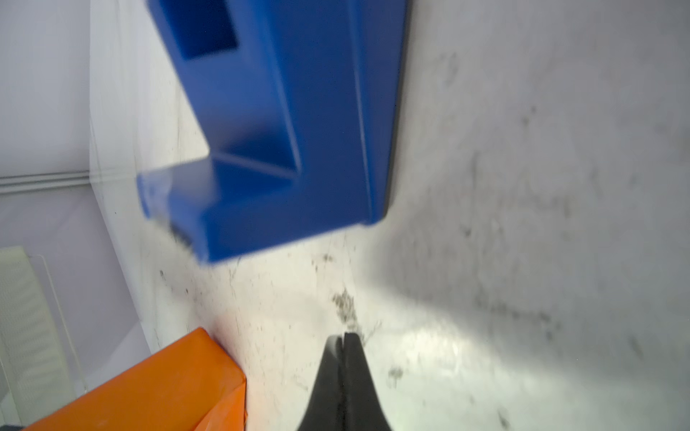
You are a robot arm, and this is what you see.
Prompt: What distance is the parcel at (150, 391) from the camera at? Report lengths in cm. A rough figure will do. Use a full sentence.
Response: The parcel at (150, 391) appears at a camera distance of 21 cm.

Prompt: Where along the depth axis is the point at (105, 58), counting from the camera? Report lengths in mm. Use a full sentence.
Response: In this image, the depth of the point at (105, 58) is roughly 307 mm.

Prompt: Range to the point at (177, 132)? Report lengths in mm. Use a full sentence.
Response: In camera coordinates, the point at (177, 132) has a depth of 217 mm.

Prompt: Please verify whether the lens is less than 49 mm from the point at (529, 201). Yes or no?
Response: no

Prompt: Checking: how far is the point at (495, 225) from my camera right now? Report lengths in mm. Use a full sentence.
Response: The point at (495, 225) lies at roughly 76 mm from the camera.

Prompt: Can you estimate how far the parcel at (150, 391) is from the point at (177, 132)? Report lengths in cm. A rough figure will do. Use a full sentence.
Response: The actual distance between the point at (177, 132) and the parcel at (150, 391) is close to 21 cm.

